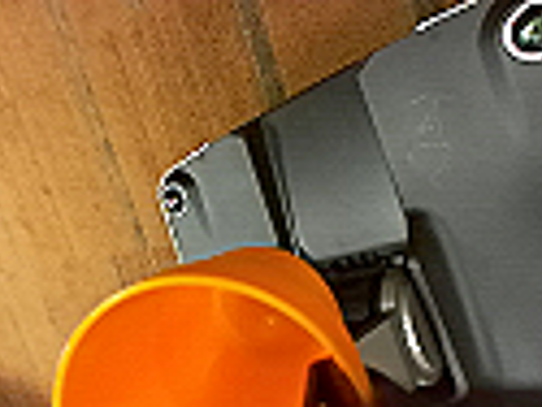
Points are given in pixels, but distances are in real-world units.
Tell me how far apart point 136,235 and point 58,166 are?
40.6cm

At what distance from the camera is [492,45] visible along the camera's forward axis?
0.370m

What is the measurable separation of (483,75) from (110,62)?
38.53 inches

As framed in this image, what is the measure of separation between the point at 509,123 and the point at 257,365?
1.158ft

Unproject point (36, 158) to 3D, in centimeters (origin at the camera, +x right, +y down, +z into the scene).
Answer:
(-83.5, -16.3, 142.4)

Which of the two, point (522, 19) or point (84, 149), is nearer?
point (522, 19)

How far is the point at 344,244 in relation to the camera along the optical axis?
546 mm

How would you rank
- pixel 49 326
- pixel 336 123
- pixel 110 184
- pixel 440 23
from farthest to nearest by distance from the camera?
pixel 49 326 → pixel 110 184 → pixel 336 123 → pixel 440 23

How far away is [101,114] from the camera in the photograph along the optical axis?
3.792ft

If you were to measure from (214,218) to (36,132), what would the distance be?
1.064m

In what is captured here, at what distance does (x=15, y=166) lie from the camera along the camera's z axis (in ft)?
5.021

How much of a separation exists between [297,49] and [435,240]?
1.653ft

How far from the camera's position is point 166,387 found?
0.491 feet

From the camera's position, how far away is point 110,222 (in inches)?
50.87

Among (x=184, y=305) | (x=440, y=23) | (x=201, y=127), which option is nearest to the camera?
(x=184, y=305)

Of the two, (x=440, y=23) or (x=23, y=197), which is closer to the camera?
(x=440, y=23)

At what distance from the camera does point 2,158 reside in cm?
156.5

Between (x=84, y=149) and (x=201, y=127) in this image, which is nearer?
(x=201, y=127)

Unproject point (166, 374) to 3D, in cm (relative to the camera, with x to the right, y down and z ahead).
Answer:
(-3.9, 6.5, 15.0)

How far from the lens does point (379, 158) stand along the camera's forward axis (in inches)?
19.13

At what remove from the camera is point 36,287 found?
1737mm

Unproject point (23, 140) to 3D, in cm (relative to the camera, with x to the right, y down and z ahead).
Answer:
(-89.0, -22.7, 143.8)

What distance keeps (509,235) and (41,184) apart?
1.529 meters
